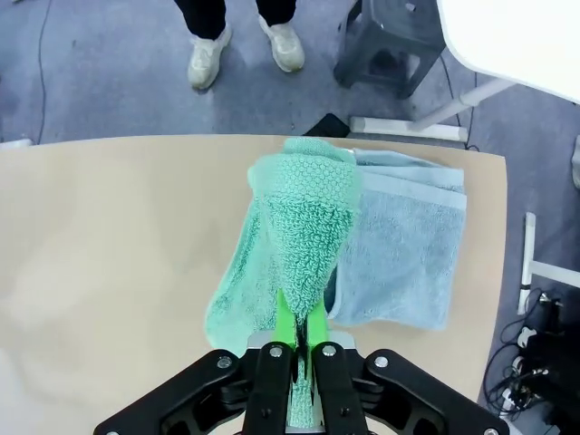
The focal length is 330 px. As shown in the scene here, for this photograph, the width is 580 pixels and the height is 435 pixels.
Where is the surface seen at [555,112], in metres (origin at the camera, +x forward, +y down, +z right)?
(1.272, -0.600, 1.406)

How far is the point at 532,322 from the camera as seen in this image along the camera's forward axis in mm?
1328

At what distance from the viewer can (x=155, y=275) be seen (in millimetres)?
362

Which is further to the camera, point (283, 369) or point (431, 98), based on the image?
point (431, 98)

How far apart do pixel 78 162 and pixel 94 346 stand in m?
0.24

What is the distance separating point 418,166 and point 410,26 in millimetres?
722

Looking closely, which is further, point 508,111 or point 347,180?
point 508,111

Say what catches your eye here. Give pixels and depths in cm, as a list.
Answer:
- green towel [290,245]: 12.4 cm
- stool [385,40]: 85.1 cm
- pale blue-grey towel [404,248]: 35.4 cm

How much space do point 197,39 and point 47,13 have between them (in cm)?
104.9

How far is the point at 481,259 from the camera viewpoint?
380mm

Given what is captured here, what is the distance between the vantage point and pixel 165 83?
120.7 cm

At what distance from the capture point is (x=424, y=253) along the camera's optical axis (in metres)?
0.35

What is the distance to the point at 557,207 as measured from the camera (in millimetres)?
1307

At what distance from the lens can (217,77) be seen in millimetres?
1216

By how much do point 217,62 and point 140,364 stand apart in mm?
1167

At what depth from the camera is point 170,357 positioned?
1.207ft

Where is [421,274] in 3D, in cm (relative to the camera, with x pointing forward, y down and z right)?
(35.5, 5.7, 14.9)

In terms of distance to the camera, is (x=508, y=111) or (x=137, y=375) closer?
(x=137, y=375)
